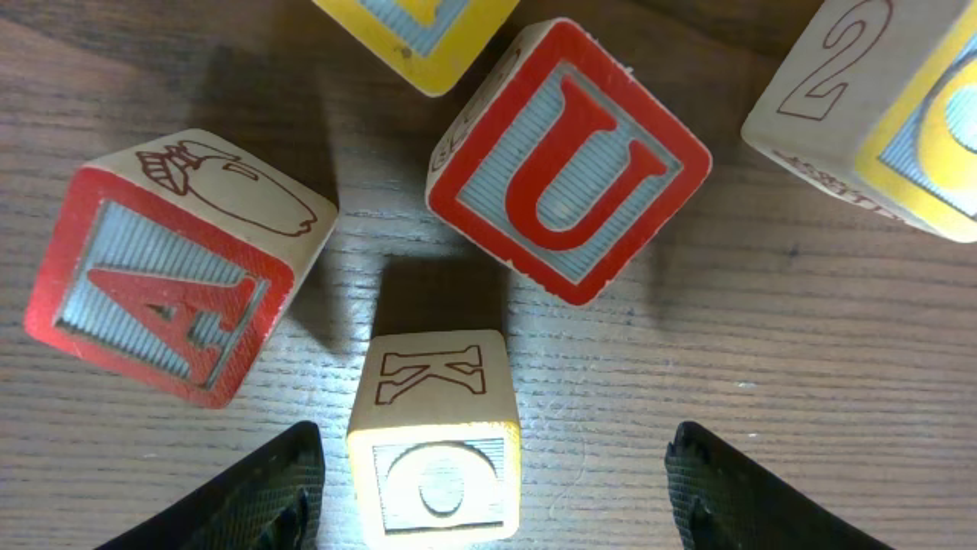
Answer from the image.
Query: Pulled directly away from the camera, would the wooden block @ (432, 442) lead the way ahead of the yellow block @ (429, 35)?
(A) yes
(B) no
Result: A
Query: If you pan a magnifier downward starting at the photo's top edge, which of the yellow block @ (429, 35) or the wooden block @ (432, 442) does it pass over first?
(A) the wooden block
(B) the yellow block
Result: B
